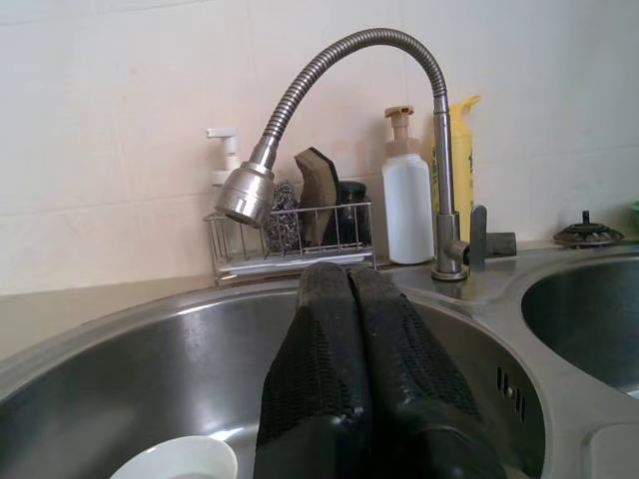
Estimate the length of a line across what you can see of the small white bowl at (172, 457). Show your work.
Actual span ≈ 9.2 cm
Opposite edges: (133, 457), (236, 457)
Apparent span = 236 - 133 = 103 px
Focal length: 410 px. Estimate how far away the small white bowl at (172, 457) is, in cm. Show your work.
Depth = focal length · actual span / apparent span = 410 · 9.2 / 103 = 36.6 cm
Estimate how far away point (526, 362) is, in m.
0.27
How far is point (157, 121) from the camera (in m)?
0.52
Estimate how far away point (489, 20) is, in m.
0.49
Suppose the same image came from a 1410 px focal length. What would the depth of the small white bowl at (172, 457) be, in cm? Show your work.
Depth = focal length · actual span / apparent span = 1410 · 9.2 / 103 = 125.9 cm
